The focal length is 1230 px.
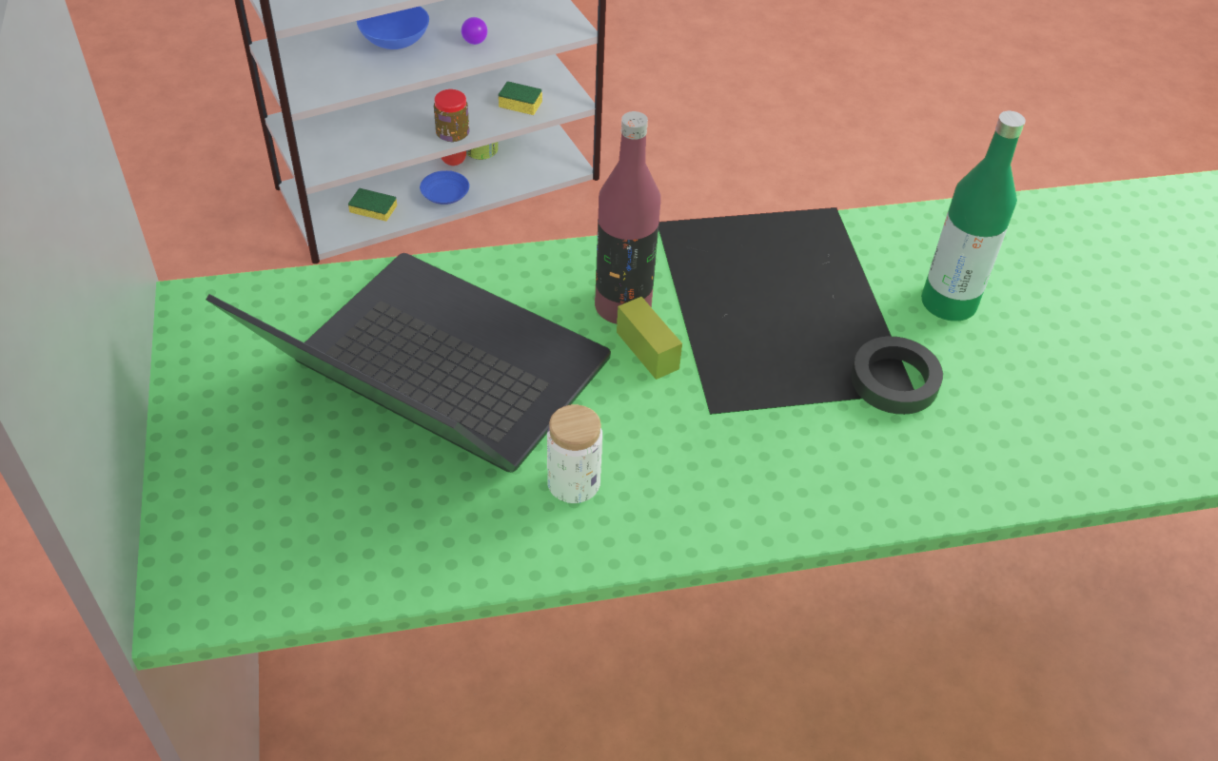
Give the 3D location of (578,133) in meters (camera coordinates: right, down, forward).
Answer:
(-0.078, -0.620, 3.087)

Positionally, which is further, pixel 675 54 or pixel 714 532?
pixel 675 54

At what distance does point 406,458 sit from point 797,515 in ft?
1.520

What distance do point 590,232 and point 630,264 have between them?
1.332 meters

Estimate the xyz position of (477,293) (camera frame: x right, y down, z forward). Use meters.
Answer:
(-0.174, -0.115, 1.623)

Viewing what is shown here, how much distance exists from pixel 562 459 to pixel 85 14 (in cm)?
266.1

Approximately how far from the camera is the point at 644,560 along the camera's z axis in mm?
1372

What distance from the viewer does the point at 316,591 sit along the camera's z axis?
1.331m

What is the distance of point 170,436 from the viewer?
146.4 centimetres

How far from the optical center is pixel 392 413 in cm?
149.9

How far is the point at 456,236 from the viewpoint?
2.820 meters

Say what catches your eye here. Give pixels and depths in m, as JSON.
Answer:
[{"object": "laptop", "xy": [447, 359], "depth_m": 1.544}, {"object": "jar", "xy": [574, 454], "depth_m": 1.347}]

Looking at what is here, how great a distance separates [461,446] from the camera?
146.2 centimetres

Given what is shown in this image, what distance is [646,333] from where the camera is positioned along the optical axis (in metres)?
1.536

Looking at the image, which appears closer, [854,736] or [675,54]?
[854,736]

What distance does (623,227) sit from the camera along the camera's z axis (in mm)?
1485

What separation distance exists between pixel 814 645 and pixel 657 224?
0.970 m

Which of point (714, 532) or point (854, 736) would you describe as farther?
point (854, 736)
